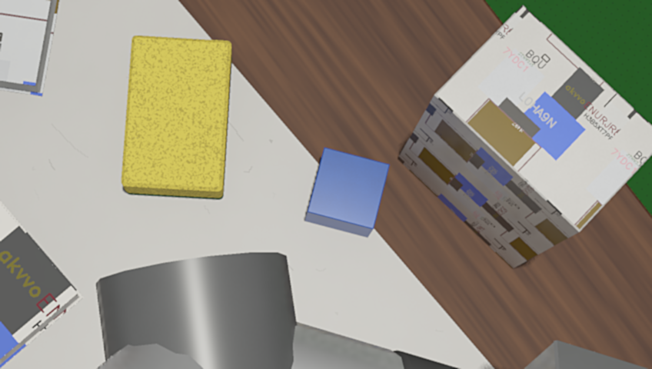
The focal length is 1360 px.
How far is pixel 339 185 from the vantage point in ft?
2.55

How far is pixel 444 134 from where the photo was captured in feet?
2.29

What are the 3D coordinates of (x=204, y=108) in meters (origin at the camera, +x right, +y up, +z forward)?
(-0.070, 0.044, 0.785)

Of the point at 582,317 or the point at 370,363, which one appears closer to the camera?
the point at 370,363

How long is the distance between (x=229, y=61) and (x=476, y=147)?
7.32 inches

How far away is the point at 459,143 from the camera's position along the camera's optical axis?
0.69 m

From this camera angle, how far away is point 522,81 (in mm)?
658

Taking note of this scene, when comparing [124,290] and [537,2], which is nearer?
[124,290]

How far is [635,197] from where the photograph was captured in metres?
0.83

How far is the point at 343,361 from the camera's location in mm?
505

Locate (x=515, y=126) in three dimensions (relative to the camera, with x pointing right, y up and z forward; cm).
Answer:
(9.1, 2.8, 65.4)

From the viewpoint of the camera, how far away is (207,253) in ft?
2.64

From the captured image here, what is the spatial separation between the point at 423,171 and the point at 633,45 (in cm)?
111.3

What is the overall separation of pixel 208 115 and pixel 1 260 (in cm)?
14.3

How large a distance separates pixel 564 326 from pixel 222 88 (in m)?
0.25

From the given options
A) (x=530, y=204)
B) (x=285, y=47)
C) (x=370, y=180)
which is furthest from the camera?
(x=285, y=47)

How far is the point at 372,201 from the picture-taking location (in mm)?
776
